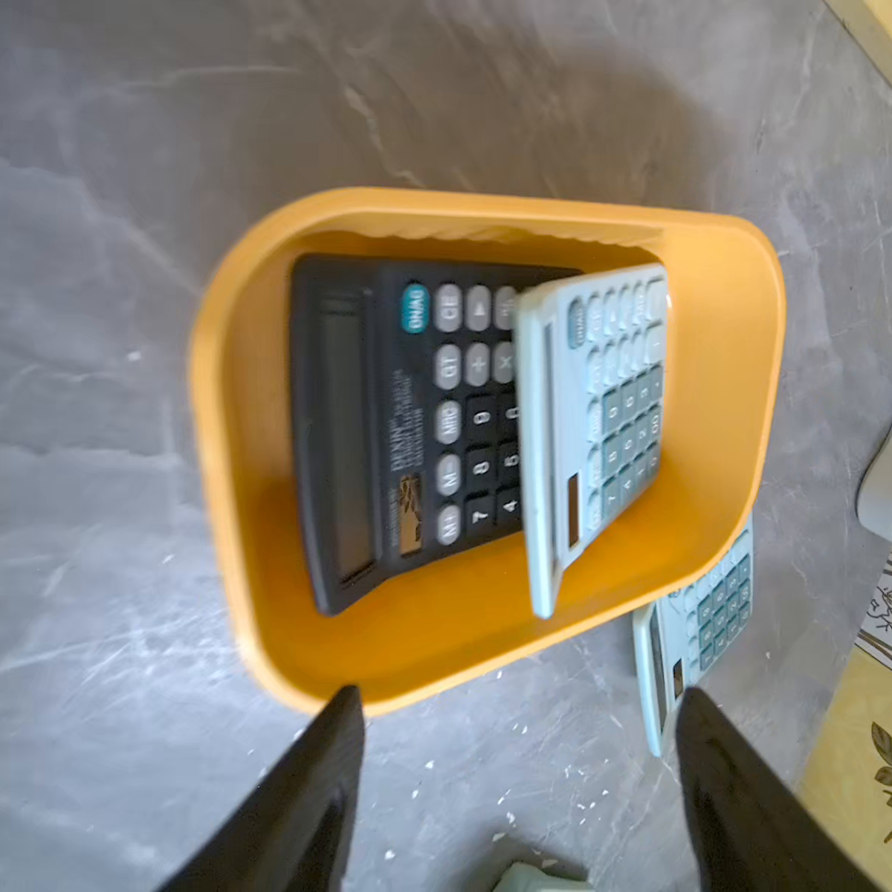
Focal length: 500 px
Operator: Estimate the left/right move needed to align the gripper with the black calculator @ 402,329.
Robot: Left: 1.6 inches.
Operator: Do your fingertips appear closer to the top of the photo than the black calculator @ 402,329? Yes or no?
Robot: No.
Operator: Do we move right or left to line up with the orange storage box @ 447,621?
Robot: Left.
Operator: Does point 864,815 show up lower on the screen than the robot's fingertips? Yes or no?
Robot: Yes.
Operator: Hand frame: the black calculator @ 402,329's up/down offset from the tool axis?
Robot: Up: 1.5 inches.
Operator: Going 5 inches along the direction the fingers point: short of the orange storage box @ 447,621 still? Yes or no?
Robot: No.
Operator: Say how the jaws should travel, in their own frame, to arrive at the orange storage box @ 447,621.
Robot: Left: 1.1 inches / down: 2.8 inches / forward: 3.6 inches.
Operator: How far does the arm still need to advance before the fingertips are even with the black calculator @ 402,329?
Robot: Around 4.6 inches.
